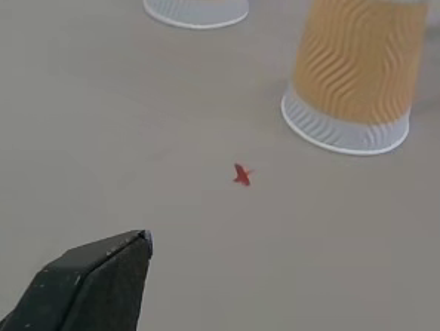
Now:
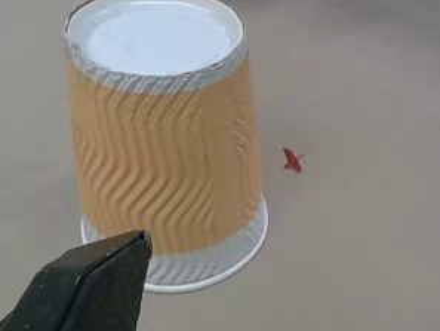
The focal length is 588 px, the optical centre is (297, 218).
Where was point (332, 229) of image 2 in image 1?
[273, 239]
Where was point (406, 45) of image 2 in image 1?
hidden
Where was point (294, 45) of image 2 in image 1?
[253, 72]
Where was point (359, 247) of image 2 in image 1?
[296, 256]
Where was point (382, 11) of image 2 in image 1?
hidden
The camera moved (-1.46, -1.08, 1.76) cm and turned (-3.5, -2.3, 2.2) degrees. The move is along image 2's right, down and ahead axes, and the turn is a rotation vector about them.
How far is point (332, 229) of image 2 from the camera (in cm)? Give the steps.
In image 1: (273, 239)
Lens distortion: small
Without the rotation = (273, 239) rotated by (3.5, 2.3, -2.2) degrees = (297, 204)
Parallax in x = 297 - 332 = -35 px
Pixels from centre = 297 - 297 = 0 px
Depth = (focal length * move right - pixels from centre * move ahead) / parallax = (588 * (-1.46) - 0 * 1.76) / (-35) = (-858.48 - 0) / (-35) = -858.48 / (-35) = 24.5 cm
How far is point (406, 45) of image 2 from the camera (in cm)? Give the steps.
In image 1: hidden, so can't triangulate
Depth by eye: about 33.9 cm
